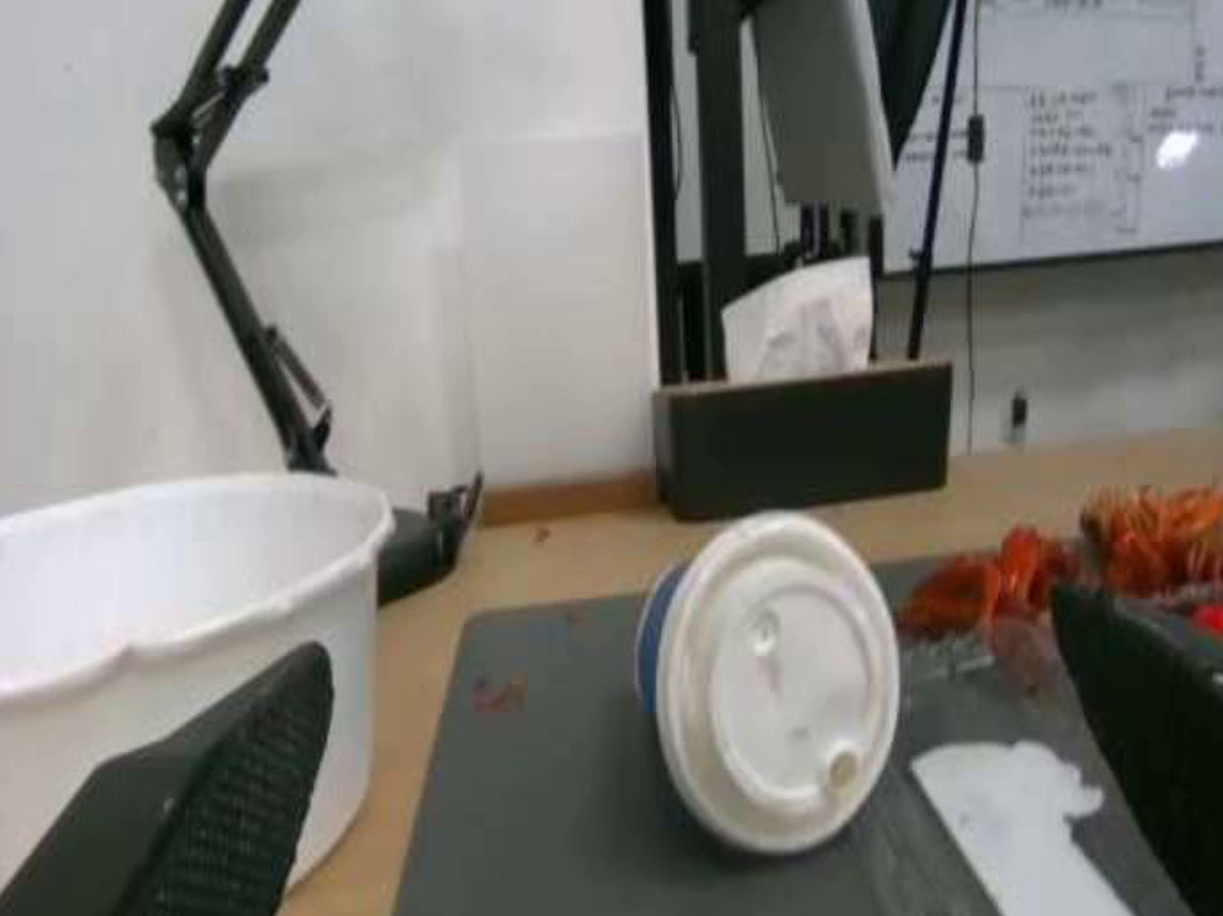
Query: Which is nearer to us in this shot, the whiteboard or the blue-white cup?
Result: blue-white cup
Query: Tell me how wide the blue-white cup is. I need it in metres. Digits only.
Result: 0.09
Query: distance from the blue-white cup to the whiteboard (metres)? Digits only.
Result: 2.85
